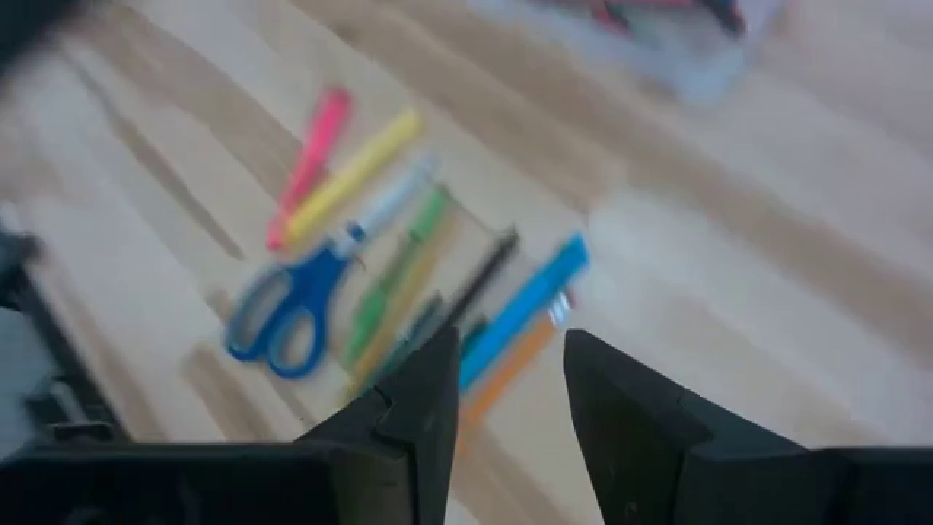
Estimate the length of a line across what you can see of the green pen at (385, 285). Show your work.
Actual size ≈ 13.5 cm
Edges: (343, 359), (444, 186)
Size in the image = √((444 - 343)² + (359 - 186)²) = 200 px
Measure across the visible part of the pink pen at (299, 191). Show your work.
Actual size ≈ 13.8 cm
Edges: (277, 248), (340, 89)
Size in the image = √((340 - 277)² + (248 - 89)²) = 171 px
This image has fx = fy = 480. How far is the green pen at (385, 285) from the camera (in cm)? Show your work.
Distance from the camera = focal length × actual size / size in the image = 480 × 13.5 / 200 = 32.4 cm
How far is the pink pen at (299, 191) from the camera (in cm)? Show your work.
Distance from the camera = focal length × actual size / size in the image = 480 × 13.8 / 171 = 38.7 cm
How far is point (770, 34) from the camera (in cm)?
31.9
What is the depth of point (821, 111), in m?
0.296
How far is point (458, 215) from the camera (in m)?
0.327
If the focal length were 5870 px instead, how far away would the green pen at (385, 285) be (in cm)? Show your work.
Distance from the camera = focal length × actual size / size in the image = 5870 × 13.5 / 200 = 396.2 cm
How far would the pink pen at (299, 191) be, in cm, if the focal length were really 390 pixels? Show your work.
Distance from the camera = focal length × actual size / size in the image = 390 × 13.8 / 171 = 31.5 cm
